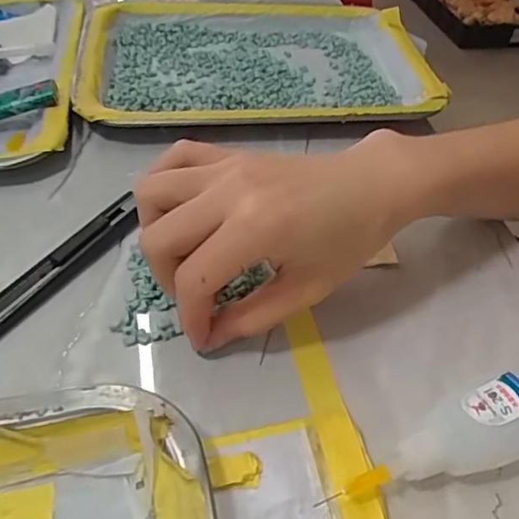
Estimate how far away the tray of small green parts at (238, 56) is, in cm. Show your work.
Opposite edges: (74, 86), (448, 86)
Actual size: about 29.4 cm
Apparent size = 448 - 74 = 374 px
Focal length: about 600 px
Distance = focal length * actual size / apparent size = 600 * 29.4 / 374 = 47.2 cm
